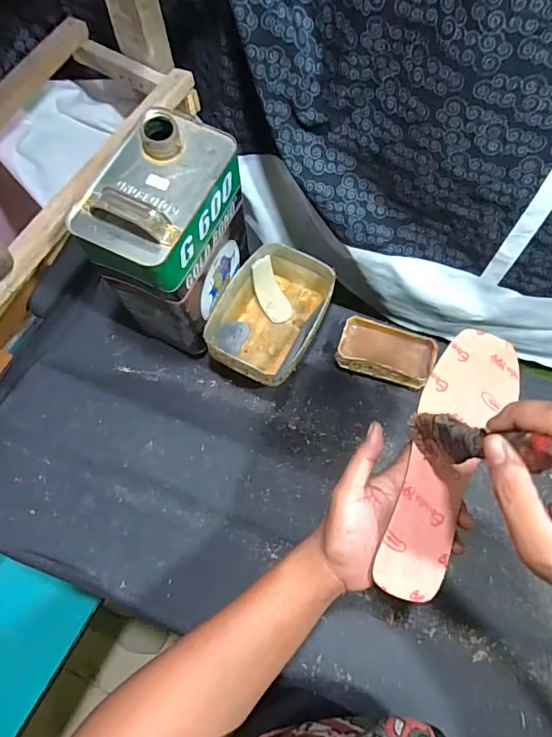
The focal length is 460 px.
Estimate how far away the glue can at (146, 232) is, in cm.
54.7
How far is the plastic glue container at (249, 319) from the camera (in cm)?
62.2
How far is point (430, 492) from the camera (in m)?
0.380
